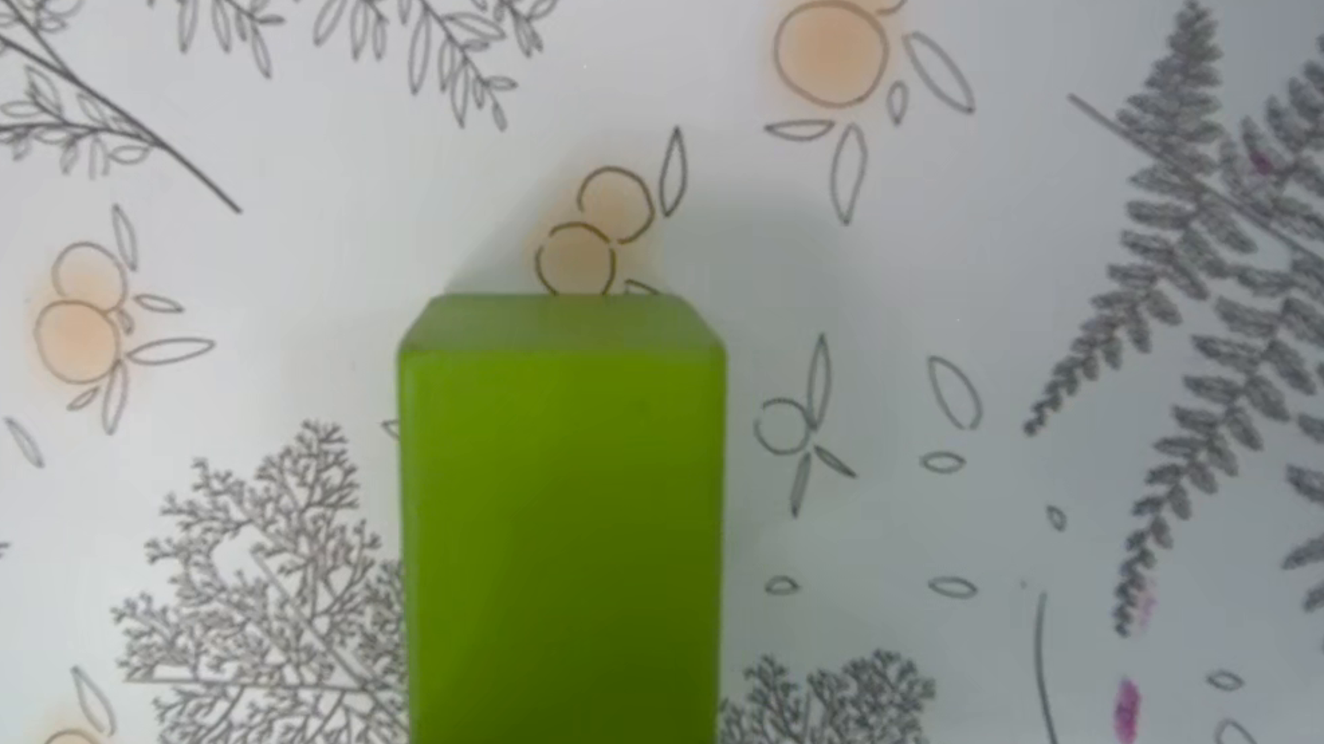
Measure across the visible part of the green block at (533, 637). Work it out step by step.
True span ≈ 2.9 cm
Endpoints: (409, 637), (718, 639)
Apparent span = √((718 - 409)² + (639 - 637)²) = 309 px
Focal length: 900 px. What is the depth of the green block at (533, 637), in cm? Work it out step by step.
Distance from the camera = focal length · true span / apparent span = 900 · 2.9 / 309 = 8.4 cm
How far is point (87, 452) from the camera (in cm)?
11.2
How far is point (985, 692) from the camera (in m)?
0.116
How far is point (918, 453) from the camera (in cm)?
11.2
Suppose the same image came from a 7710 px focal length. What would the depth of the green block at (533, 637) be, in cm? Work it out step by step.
Distance from the camera = focal length · true span / apparent span = 7710 · 2.9 / 309 = 72.4 cm
